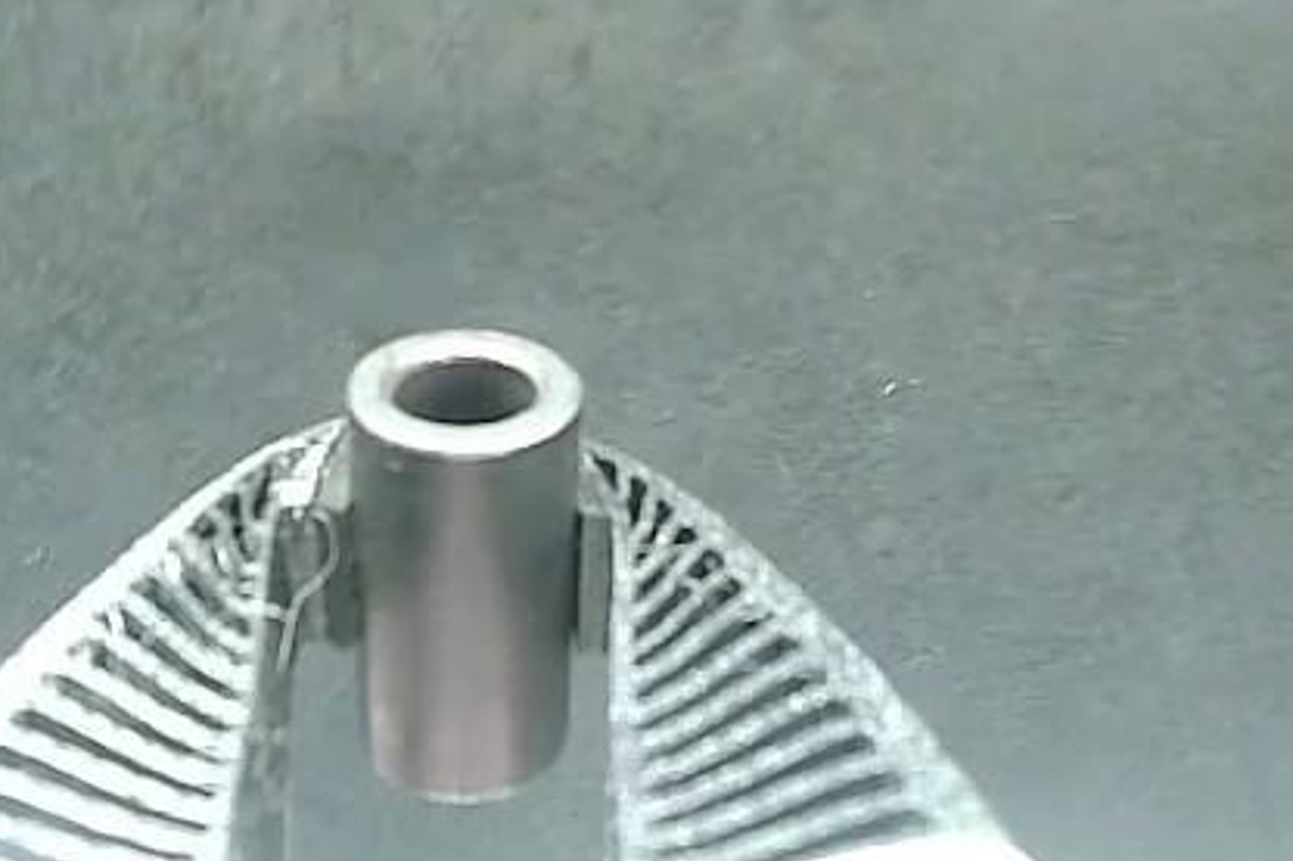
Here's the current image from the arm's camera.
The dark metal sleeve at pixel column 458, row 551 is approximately 2.0 cm in width.
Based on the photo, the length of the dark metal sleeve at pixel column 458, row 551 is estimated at 4.3 cm.
